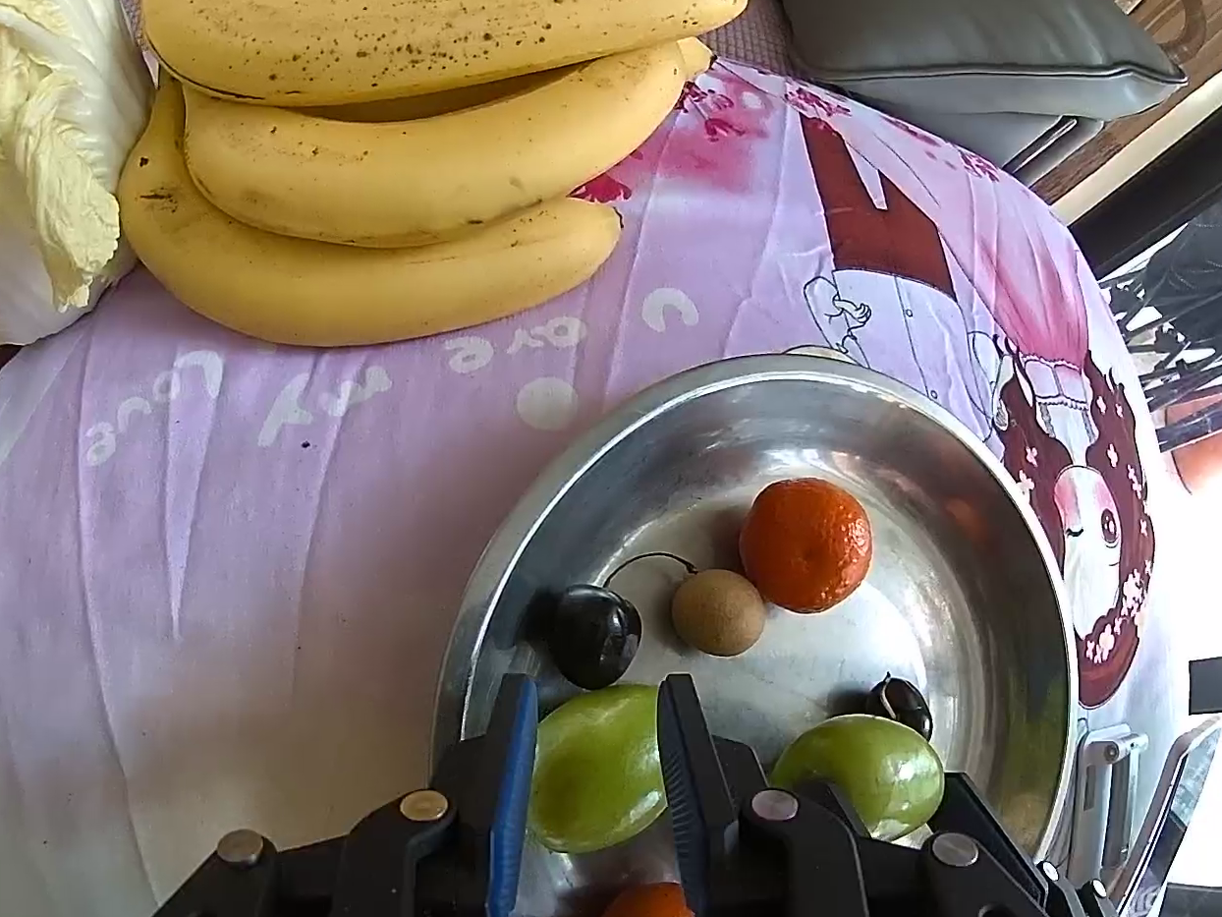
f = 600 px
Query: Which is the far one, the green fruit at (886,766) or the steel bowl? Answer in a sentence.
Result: Of the green fruit at (886,766) and the steel bowl, the more distant from the viewpoint is the steel bowl.
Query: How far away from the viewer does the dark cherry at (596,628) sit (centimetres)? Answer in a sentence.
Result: From where the picture was taken, the dark cherry at (596,628) is about 15.4 cm away.
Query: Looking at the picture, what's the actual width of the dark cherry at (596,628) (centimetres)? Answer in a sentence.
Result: The breadth of the dark cherry at (596,628) is about 2.5 cm.
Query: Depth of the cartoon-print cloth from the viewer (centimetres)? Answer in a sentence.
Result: From the viewpoint of this photo, the cartoon-print cloth is 14.6 cm away.
